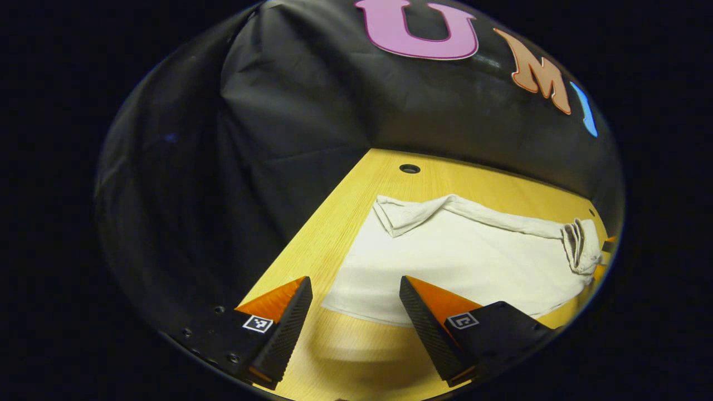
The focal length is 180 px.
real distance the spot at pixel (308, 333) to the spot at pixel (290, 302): 8.0 cm.
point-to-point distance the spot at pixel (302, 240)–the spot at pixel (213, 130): 46.4 cm.
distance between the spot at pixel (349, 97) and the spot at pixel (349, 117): 6.5 cm.
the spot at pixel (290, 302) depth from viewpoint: 9.7 cm.
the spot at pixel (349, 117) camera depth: 43.3 cm.
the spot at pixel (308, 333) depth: 12.9 cm.
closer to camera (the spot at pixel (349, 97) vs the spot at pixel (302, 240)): The spot at pixel (302, 240).
